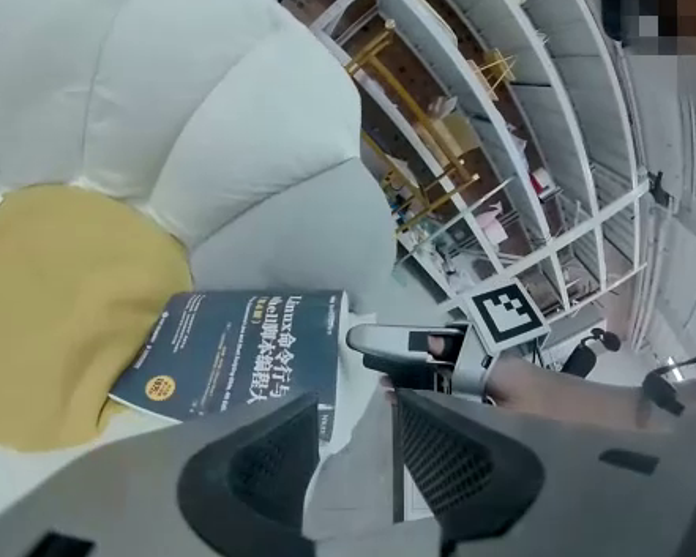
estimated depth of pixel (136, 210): 0.31 m.
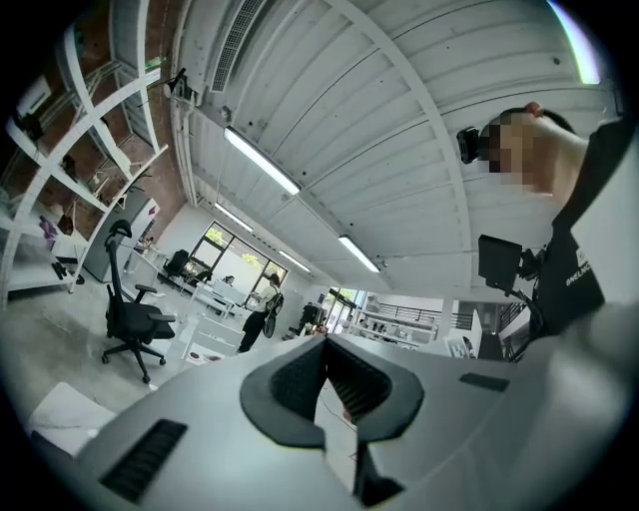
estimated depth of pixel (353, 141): 1.30 m.
